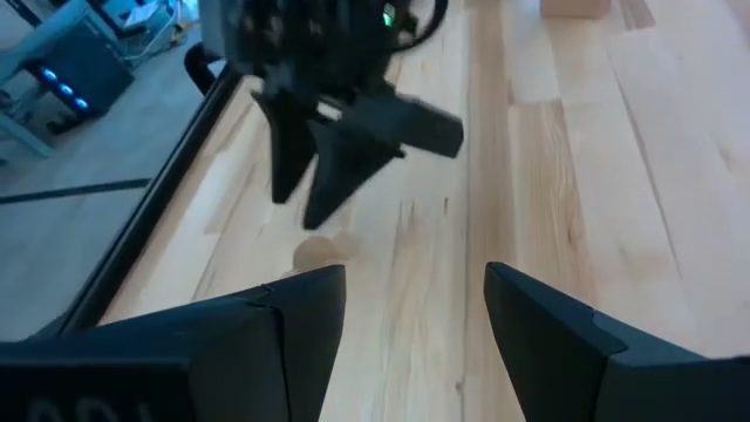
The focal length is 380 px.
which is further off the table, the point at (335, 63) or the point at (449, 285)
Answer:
The point at (335, 63)
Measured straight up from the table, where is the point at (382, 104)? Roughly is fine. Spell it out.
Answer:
One hundred thirty-three millimetres
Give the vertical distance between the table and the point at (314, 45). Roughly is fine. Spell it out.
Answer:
One hundred forty-eight millimetres
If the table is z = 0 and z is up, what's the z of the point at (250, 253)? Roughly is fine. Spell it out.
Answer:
Zero millimetres
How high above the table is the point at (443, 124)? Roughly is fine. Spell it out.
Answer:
One hundred twelve millimetres
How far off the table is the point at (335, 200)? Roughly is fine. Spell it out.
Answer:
Sixty-six millimetres
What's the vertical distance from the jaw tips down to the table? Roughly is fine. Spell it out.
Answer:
One hundred thirty-six millimetres
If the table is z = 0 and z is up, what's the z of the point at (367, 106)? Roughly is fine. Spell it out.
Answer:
One hundred thirty-one millimetres
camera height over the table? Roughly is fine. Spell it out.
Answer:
Two hundred thirty-three millimetres
